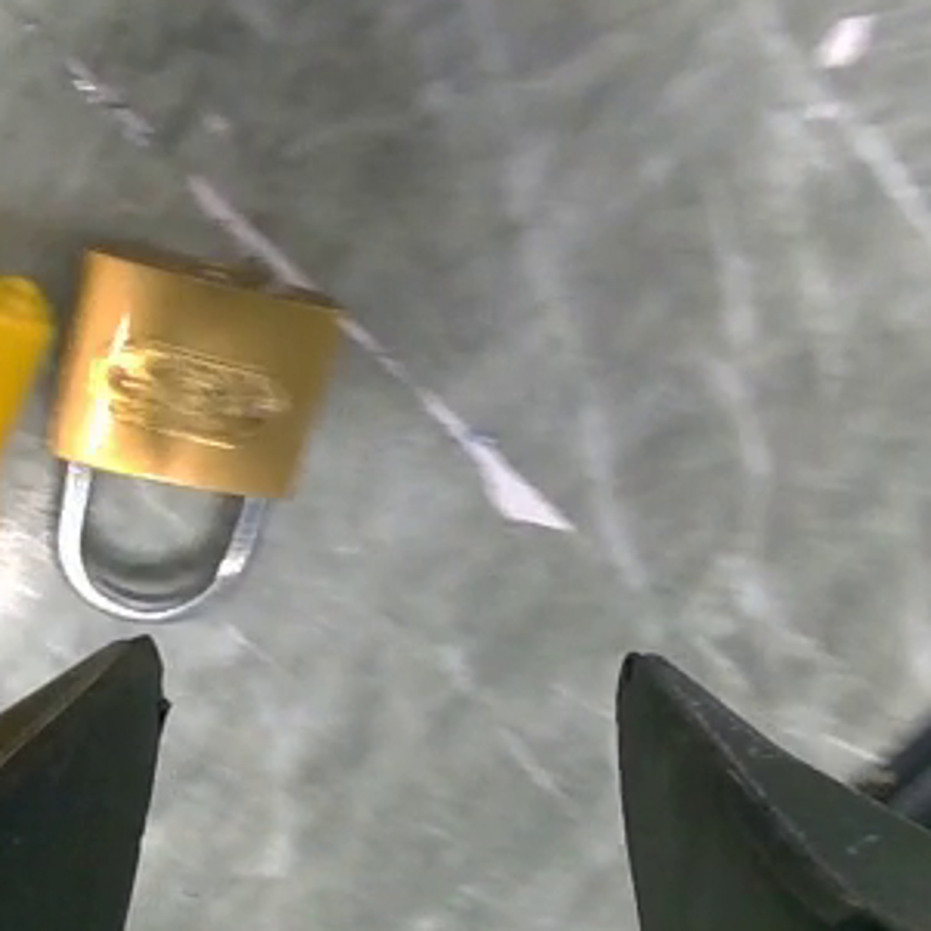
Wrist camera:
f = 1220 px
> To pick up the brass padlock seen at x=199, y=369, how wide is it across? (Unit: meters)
0.036
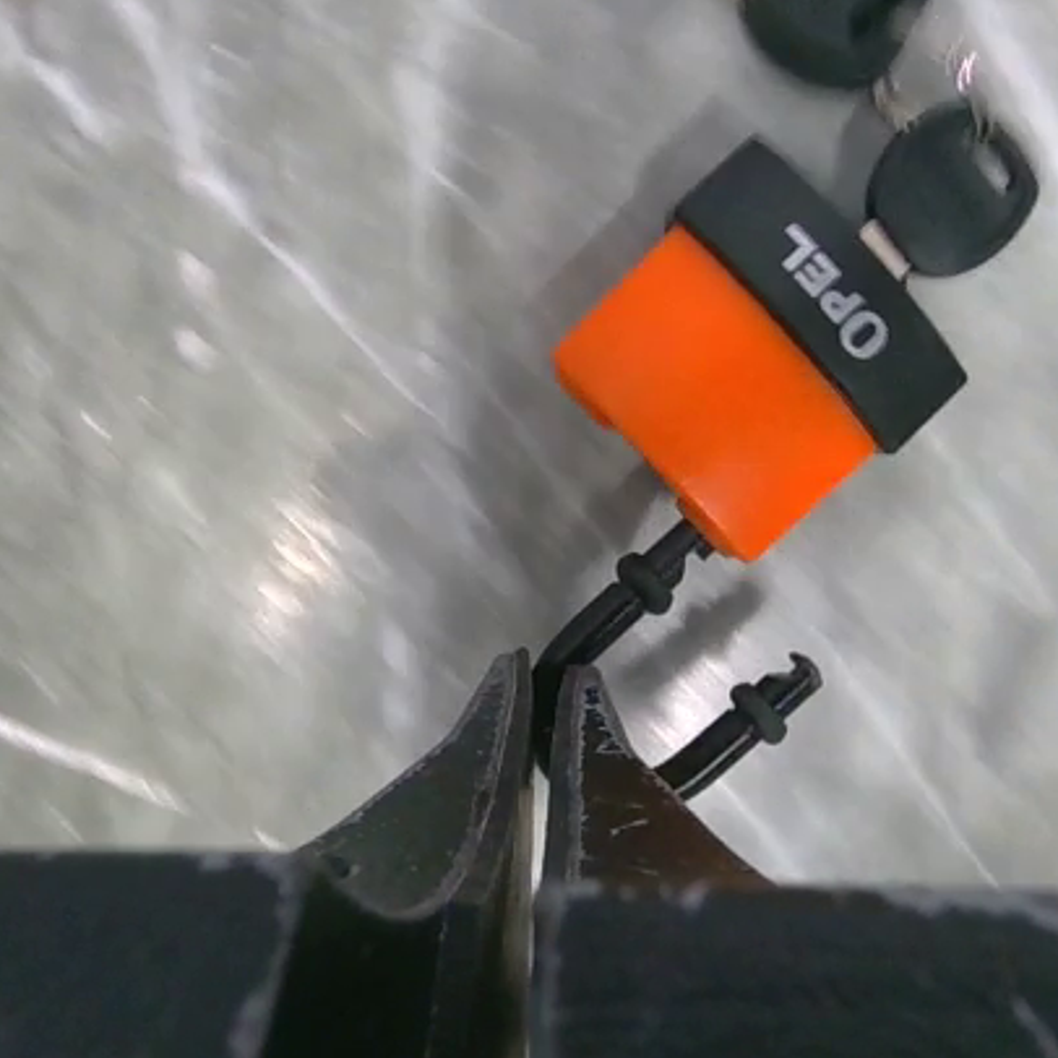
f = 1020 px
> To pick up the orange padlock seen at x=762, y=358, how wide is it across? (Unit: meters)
0.040
